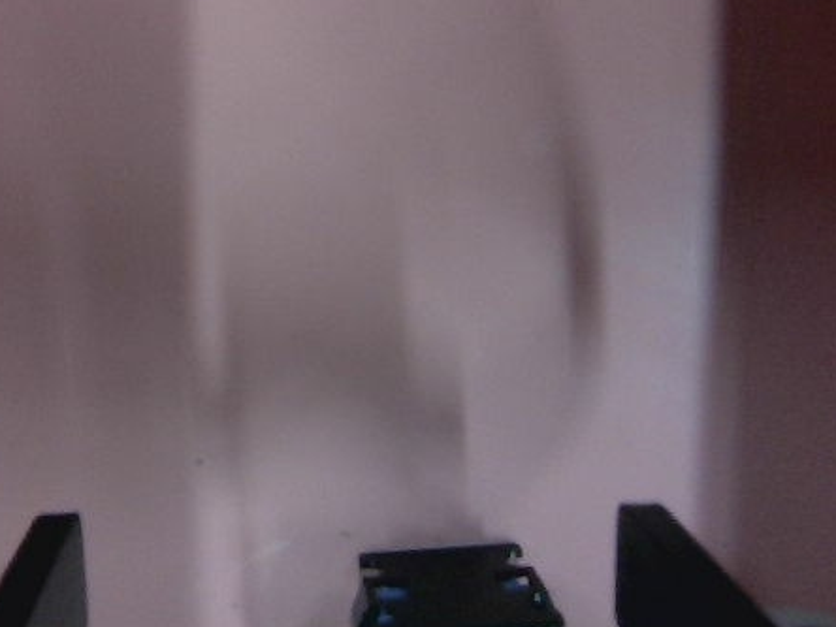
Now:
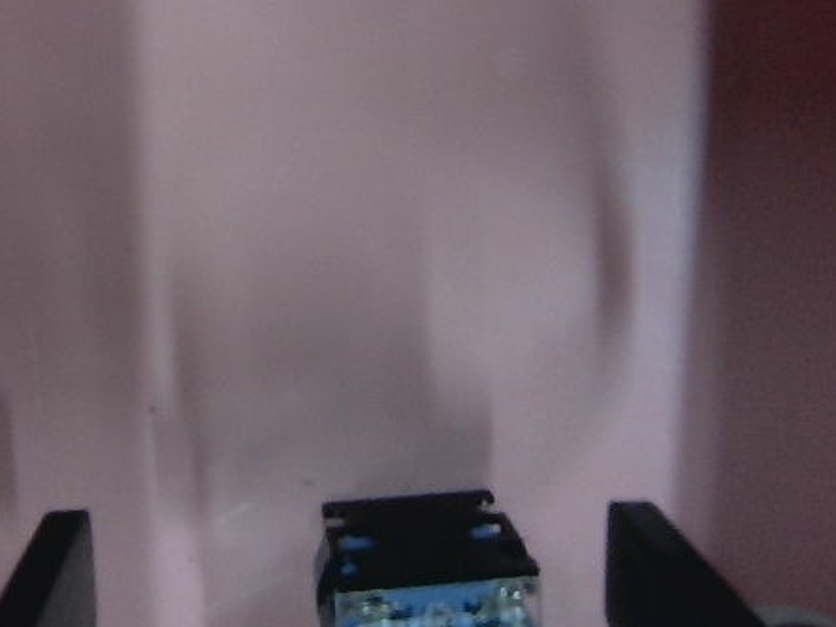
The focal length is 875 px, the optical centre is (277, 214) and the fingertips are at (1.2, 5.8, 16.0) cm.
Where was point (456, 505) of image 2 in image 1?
[486, 558]
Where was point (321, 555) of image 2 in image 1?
[358, 603]
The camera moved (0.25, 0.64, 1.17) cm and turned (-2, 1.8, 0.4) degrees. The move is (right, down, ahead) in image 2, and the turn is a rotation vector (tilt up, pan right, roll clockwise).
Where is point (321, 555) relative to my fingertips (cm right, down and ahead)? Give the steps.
In image 1: (358, 603)
Lens distortion: small
Without the rotation = (358, 603) rotated by (2, -1.8, -0.4) degrees = (332, 566)
Parallax in x = 332 - 321 = 11 px
Pixels from centre = 332 - 277 = 55 px
Depth = (focal length * move right - pixels from centre * move ahead) / parallax = (875 * 0.25 - 55 * 1.17) / 11 = (218.75 - 64.35) / 11 = 154.4 / 11 = 14.0 cm
Right of the camera = (x - centre x) * depth / focal length = (321 - 277) * 14.0 / 875 = 0.7 cm
Down from the camera = (y - centre y) * depth / focal length = (555 - 214) * 14.0 / 875 = 5.5 cm
From the fingertips = (right, down, depth) - fingertips = (0.7, 5.5, 14.0) - (1.2, 5.8, 16.0) = (-0.5, -0.3, -2.0) cm
Between the fingers? yes
